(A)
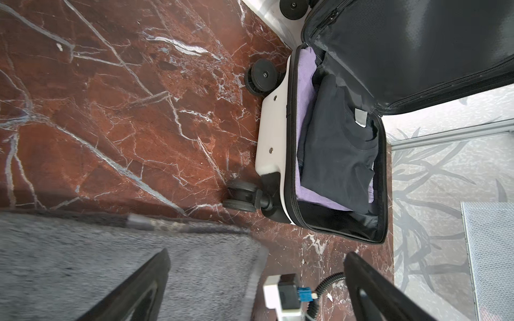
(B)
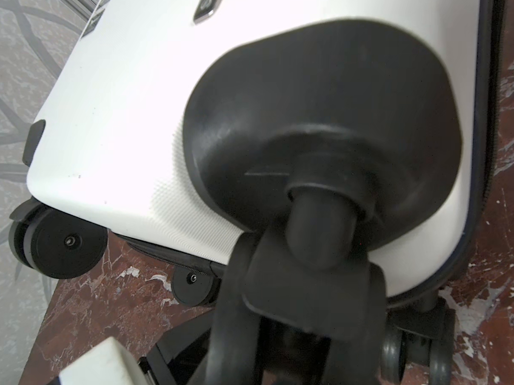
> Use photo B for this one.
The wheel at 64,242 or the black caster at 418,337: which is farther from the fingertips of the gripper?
the wheel
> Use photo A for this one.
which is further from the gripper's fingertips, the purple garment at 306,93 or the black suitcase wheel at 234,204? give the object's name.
the purple garment
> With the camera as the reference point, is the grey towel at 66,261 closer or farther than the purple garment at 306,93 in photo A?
closer
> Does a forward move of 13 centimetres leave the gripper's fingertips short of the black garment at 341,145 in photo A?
yes
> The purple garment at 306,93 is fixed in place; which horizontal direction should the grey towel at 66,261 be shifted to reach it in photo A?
right
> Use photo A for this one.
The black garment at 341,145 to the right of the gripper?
yes
